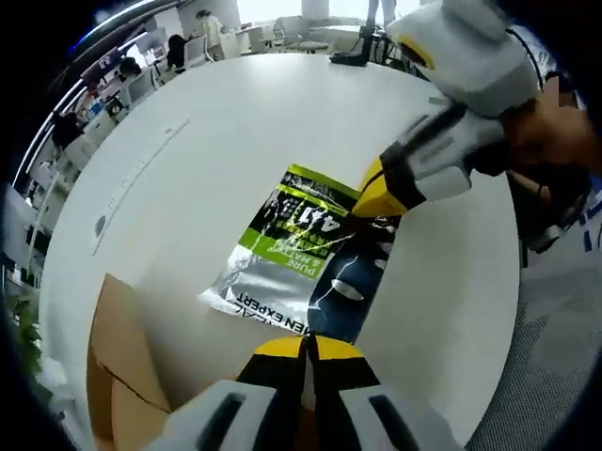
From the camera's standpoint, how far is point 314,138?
0.700 feet

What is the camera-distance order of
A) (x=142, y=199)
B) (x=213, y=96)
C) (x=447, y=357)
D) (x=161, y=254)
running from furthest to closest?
(x=213, y=96)
(x=142, y=199)
(x=161, y=254)
(x=447, y=357)

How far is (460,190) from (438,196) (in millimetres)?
16

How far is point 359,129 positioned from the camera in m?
0.221

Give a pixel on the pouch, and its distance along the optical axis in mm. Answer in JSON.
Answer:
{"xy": [306, 258], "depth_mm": 155}

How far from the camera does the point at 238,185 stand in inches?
7.50

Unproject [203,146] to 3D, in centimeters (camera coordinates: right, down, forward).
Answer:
(-14.9, -13.9, 22.2)

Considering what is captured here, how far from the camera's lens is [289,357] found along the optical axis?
7.7cm

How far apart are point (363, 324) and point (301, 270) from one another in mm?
64

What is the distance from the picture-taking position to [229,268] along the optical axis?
155mm

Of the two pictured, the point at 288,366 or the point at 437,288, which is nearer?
the point at 288,366

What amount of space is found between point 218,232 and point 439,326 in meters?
0.216

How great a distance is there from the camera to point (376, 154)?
0.663ft

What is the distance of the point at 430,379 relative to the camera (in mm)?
117

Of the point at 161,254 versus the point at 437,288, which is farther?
the point at 161,254

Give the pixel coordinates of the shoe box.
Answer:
(118, 366)

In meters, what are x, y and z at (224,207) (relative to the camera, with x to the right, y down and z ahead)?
(-0.086, -0.038, 0.181)

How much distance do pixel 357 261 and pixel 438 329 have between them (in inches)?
3.75

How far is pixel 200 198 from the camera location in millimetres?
187
